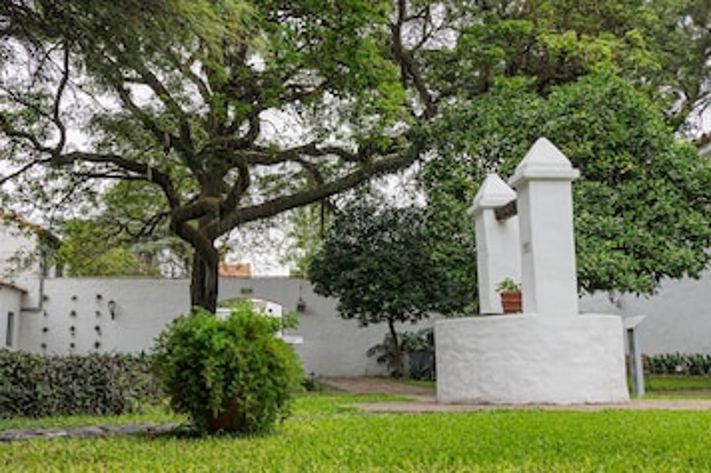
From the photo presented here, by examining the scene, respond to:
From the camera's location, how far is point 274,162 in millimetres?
14389

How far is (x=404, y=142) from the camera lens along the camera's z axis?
13.5 meters

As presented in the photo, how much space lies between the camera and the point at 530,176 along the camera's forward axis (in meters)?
8.77

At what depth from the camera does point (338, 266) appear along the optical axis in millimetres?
16869

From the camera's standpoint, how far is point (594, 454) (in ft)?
14.6

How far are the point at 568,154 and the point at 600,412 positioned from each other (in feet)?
17.1

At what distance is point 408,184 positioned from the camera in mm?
15165

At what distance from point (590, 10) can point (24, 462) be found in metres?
11.9

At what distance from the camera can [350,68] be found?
11.5 meters

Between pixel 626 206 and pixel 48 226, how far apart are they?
11.0 metres

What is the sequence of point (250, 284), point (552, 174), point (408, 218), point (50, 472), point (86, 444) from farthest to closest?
point (250, 284) > point (408, 218) > point (552, 174) > point (86, 444) > point (50, 472)

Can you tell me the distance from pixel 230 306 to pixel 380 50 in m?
7.35

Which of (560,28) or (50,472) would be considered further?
(560,28)

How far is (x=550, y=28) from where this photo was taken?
13723mm

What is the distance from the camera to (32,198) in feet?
51.1

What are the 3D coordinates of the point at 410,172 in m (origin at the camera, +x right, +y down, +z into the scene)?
(0.95, -1.13, 14.89)

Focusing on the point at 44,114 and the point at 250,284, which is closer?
the point at 44,114

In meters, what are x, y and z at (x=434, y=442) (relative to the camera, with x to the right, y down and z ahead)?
(0.47, 1.23, 5.10)

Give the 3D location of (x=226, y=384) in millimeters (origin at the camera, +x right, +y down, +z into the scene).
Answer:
(-928, 1059, 6014)

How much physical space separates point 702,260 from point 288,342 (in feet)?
23.3

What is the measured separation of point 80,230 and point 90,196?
1.16 metres

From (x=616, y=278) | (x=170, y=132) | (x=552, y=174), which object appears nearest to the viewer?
(x=552, y=174)

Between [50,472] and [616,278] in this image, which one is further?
[616,278]
